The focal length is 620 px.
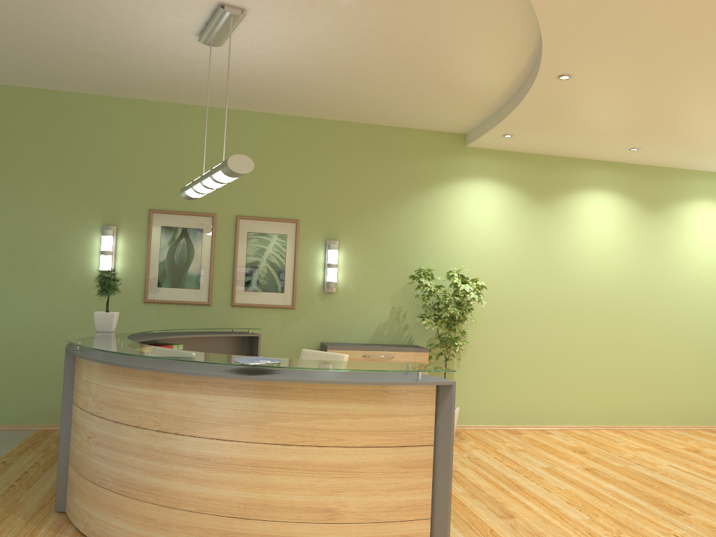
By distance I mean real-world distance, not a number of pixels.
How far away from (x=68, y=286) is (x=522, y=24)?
16.4ft

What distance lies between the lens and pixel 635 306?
7819 millimetres

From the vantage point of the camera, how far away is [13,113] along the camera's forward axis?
636 centimetres

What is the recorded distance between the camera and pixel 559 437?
23.3ft

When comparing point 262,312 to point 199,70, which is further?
point 262,312

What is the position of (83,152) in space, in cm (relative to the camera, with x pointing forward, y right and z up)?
(649, -287, 121)

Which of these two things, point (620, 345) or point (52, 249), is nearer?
point (52, 249)

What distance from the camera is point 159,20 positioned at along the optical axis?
465 centimetres

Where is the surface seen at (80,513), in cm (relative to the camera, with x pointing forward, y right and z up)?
(375, -168, -148)

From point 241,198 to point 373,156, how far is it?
159cm

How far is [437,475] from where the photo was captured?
3337 mm

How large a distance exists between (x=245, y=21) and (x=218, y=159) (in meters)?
2.38

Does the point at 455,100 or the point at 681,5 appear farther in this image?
the point at 455,100

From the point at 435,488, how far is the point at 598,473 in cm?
297

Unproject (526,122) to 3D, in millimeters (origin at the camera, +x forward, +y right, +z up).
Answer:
(6288, 1712, 1485)

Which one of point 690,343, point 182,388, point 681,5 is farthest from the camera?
point 690,343

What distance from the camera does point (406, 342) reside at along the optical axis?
282 inches

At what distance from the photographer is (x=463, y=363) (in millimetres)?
7305

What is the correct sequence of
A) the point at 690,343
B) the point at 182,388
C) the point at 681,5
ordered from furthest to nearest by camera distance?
the point at 690,343 > the point at 681,5 > the point at 182,388

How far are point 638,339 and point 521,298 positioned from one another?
5.50ft

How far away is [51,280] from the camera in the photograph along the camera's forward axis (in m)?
6.38

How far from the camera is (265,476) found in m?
3.19

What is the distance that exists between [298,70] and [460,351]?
369cm
